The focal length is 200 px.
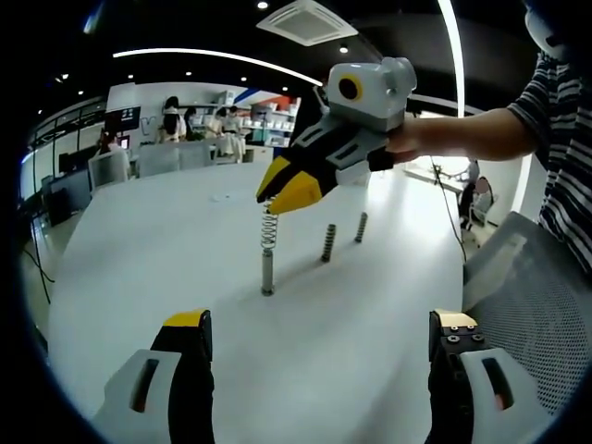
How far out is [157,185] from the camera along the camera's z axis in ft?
1.869

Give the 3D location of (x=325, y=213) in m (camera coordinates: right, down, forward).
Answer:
(0.030, -0.037, 0.487)

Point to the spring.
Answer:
[269, 228]

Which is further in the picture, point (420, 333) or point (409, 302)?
point (409, 302)

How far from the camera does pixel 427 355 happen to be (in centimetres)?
14.8

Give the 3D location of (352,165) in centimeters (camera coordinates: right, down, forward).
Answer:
(3.5, -5.5, 16.2)

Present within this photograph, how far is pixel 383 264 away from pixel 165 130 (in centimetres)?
234.0

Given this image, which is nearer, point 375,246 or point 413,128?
point 413,128

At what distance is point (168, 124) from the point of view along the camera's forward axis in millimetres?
1456

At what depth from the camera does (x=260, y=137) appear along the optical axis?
383.3 cm

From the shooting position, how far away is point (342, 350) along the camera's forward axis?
0.522 feet

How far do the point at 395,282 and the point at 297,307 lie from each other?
15.2 cm

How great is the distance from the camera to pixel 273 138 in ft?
14.466

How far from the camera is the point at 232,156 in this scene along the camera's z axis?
259.2cm

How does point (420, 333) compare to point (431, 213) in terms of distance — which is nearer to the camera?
point (420, 333)

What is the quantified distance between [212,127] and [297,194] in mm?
3661

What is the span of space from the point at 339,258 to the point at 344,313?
0.372ft

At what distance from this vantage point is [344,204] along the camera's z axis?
22.88 inches

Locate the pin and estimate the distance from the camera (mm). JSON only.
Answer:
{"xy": [266, 274], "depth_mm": 206}
